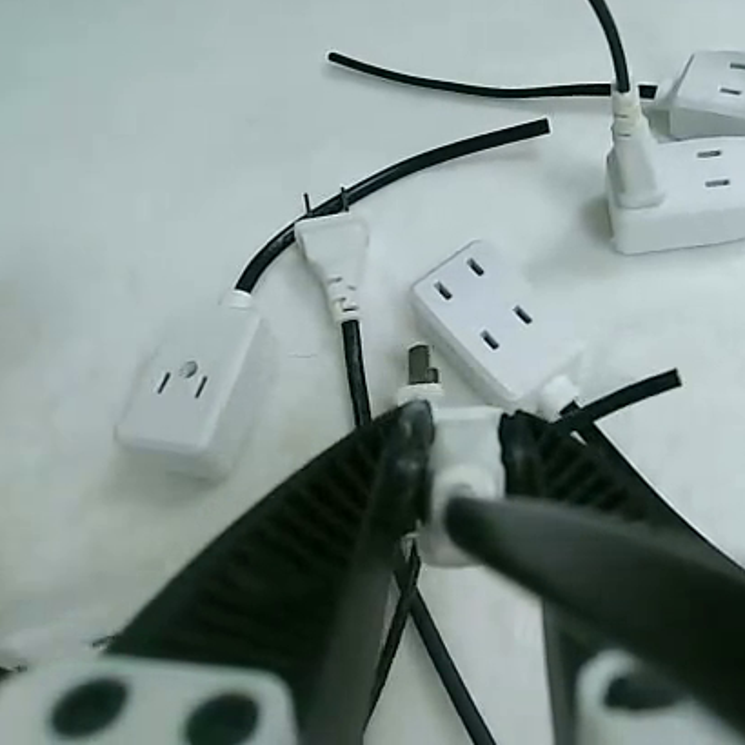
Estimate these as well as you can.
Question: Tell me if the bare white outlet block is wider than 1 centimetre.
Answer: yes

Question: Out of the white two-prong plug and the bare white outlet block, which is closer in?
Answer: the white two-prong plug

